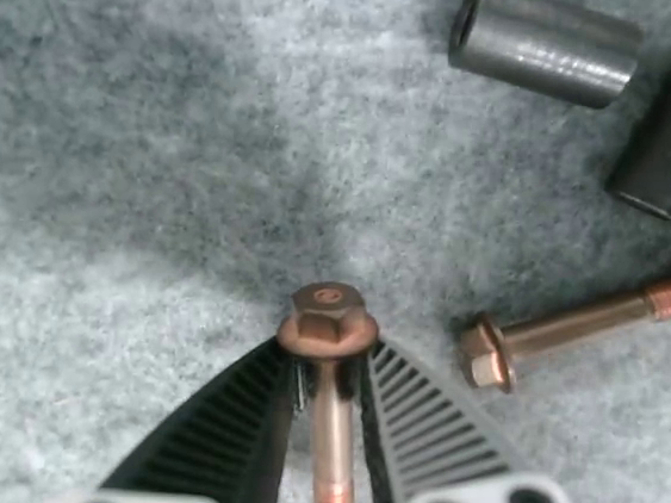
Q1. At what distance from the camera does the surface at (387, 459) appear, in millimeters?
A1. about 83 mm

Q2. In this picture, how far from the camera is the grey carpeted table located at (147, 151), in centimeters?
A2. about 12.5 cm

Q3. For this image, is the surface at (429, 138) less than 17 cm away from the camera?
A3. yes

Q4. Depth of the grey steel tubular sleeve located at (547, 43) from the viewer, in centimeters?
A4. about 10.5 cm

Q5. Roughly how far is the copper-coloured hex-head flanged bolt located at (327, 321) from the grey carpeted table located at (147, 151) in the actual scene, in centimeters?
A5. about 5.8 cm

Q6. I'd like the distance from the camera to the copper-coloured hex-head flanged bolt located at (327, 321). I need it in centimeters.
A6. about 10.7 cm

